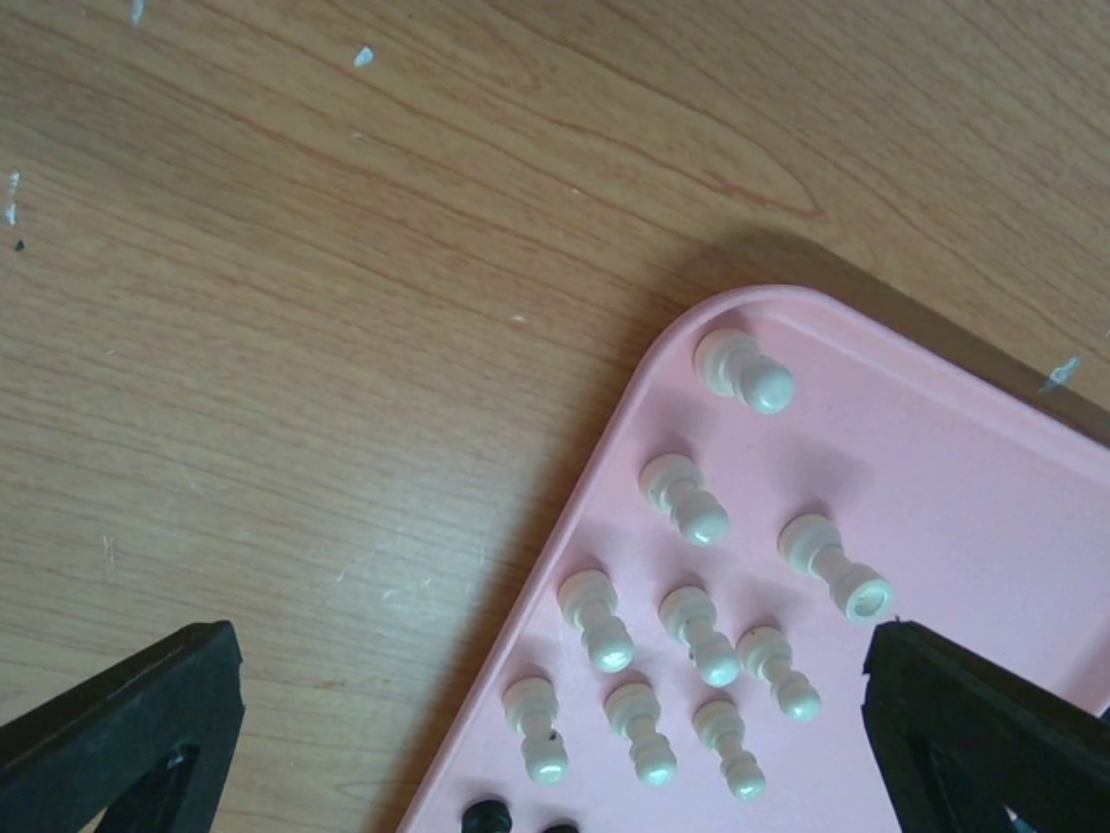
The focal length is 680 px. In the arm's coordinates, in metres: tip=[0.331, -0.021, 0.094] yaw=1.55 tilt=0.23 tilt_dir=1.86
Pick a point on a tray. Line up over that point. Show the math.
Tray: at (972, 504)
Where the gripper would land: (482, 445)
Gap right in the picture ≈ 0.149 m
Gap up in the picture ≈ -0.031 m
Picture right, in the arm's axes = (cos(yaw), sin(yaw)) = (cos(1.55), sin(1.55)) = (0.021, 1.000)
Picture up, in the arm's axes = (-sin(yaw), cos(yaw)) = (-1.000, 0.021)
Move = gap right * picture right + gap up * picture up = 0.149 * (0.021, 1.000) + (-0.031) * (-1.000, 0.021) = (0.034, 0.148) m
Target = tip + move = (0.331, -0.021) + (0.034, 0.148) = (0.365, 0.127) m
Distance to move = sqrt(0.034^2 + 0.148^2) = 0.152 m
Lined up before the move (within 0.02 m)? 0.152 >= 0.02, so no
